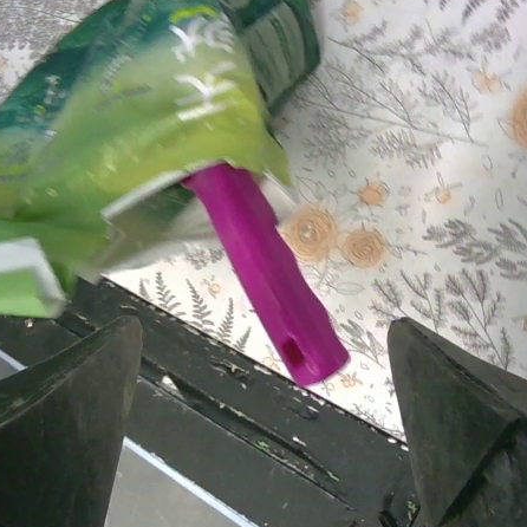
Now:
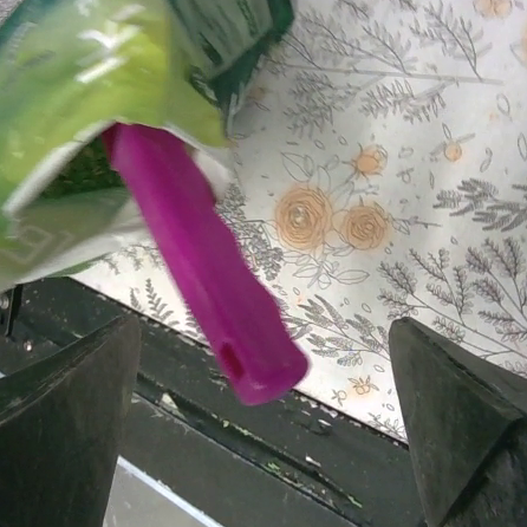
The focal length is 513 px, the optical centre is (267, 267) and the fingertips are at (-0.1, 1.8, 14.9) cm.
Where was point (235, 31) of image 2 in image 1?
[279, 74]
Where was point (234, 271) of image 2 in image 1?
[297, 283]
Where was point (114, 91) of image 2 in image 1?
[215, 134]
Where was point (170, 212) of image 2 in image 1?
[249, 233]
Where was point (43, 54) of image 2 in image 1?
[140, 87]
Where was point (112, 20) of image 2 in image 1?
[211, 73]
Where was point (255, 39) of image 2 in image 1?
[292, 81]
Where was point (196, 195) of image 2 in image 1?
[266, 220]
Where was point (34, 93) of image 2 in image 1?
[132, 120]
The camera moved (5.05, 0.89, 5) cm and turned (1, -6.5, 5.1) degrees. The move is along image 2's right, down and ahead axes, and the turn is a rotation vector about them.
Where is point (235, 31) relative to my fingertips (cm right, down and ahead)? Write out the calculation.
Same point in image 1: (279, 74)
Lens distortion: small
Without the rotation = (279, 74) rotated by (-1, 6.5, -5.1) degrees = (320, 80)
Disparity in x = 320 - 235 = 85 px
Pixels from centre = 320 - 267 = 53 px
Depth = (focal length * move right - pixels from centre * move ahead) / disparity = (513 * 5.05 - 53 * 5) / 85 = (2590.65 - 265) / 85 = 2325.65 / 85 = 27.4 cm
Right of the camera = (x - centre x) * depth / focal length = (235 - 267) * 27.4 / 513 = -1.7 cm
Down from the camera = (y - centre y) * depth / focal length = (31 - 267) * 27.4 / 513 = -12.6 cm
Offset = (right, down, depth) - fingertips = (-1.7, -12.6, 27.4) - (-0.1, 1.8, 14.9) = (-1.6, -14.4, 12.5) cm
Between the fingers? no
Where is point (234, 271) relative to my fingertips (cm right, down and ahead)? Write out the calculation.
Same point in image 1: (297, 283)
Lens distortion: small
Without the rotation = (297, 283) rotated by (-1, 6.5, -5.1) degrees = (358, 287)
Disparity in x = 358 - 234 = 124 px
Pixels from centre = 358 - 267 = 91 px
Depth = (focal length * move right - pixels from centre * move ahead) / disparity = (513 * 5.05 - 91 * 5) / 124 = (2590.65 - 455) / 124 = 2135.65 / 124 = 17.2 cm
Right of the camera = (x - centre x) * depth / focal length = (234 - 267) * 17.2 / 513 = -1.1 cm
Down from the camera = (y - centre y) * depth / focal length = (271 - 267) * 17.2 / 513 = 0.1 cm
Offset = (right, down, depth) - fingertips = (-1.1, 0.1, 17.2) - (-0.1, 1.8, 14.9) = (-1.0, -1.7, 2.3) cm
Between the fingers? no
